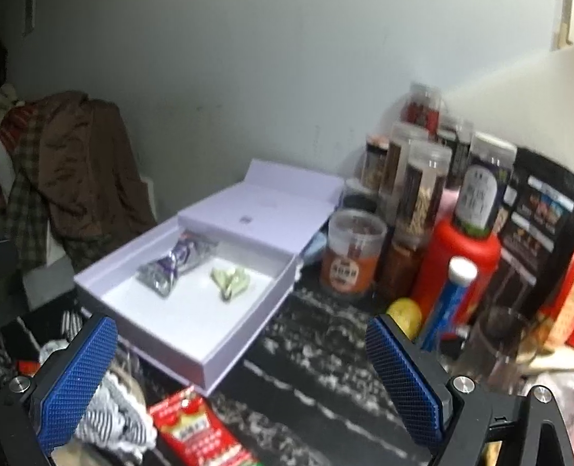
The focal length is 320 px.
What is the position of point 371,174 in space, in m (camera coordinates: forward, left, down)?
(0.569, -0.158, -0.106)

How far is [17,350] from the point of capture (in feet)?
0.923

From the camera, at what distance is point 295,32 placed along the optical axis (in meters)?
0.569

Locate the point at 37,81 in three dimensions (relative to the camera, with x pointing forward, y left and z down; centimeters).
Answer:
(130.7, 145.6, -91.3)

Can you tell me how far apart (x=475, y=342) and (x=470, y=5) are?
51.9 centimetres

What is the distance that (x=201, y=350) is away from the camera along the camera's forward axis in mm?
354

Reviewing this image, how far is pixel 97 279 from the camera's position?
384 mm

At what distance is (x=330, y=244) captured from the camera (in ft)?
1.494

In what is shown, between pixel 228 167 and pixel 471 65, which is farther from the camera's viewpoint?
pixel 228 167

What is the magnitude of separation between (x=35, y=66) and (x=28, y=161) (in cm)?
129.9

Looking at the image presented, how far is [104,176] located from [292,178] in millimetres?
590

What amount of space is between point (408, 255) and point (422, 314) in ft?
0.281

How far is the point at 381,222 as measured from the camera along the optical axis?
0.458 m

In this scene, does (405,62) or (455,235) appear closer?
(455,235)

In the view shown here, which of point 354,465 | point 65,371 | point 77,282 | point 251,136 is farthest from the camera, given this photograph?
point 251,136

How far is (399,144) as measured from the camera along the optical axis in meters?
0.437

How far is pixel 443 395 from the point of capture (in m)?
0.070

